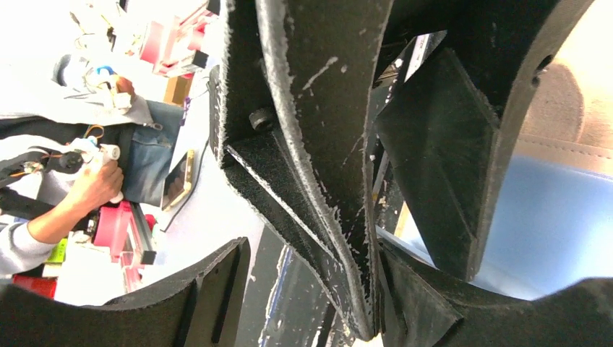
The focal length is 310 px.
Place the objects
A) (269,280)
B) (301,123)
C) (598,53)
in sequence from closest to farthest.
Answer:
(301,123)
(598,53)
(269,280)

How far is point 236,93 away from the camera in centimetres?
7.3

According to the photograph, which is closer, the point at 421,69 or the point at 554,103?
the point at 421,69

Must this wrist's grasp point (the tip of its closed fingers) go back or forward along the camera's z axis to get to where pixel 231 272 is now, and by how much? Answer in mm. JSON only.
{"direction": "back", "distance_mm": 34}

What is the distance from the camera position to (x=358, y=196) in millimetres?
74

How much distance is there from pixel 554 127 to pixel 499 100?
0.079m

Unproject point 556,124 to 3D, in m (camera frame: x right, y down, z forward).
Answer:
(0.109, -0.024, 0.139)

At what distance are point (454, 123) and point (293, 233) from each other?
6.4cm

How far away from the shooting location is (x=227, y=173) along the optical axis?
0.358ft

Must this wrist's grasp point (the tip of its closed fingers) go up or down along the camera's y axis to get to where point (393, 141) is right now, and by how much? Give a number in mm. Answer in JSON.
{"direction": "up", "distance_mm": 41}

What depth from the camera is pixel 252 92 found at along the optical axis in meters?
0.075

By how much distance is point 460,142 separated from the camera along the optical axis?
10.0cm

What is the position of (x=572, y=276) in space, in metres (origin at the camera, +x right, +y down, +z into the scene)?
(0.104, 0.040, 0.124)

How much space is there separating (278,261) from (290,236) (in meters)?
0.183

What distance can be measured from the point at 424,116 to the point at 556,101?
79mm

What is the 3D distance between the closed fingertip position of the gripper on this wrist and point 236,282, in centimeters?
4.1

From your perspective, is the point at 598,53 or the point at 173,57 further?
the point at 173,57

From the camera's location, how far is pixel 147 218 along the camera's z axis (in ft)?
2.750

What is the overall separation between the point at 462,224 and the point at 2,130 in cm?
118.8

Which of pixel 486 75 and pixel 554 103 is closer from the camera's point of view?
pixel 486 75

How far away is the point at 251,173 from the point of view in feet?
0.315

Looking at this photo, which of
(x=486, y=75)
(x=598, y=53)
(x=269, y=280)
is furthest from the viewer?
(x=269, y=280)

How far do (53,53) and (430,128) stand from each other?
3.923 ft

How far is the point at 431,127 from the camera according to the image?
0.108 m

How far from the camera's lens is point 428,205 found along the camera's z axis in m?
0.122

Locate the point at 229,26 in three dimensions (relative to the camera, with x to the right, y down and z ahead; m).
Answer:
(-0.014, -0.026, 0.054)

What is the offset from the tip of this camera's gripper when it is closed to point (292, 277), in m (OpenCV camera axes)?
(-0.015, 0.058, 0.118)
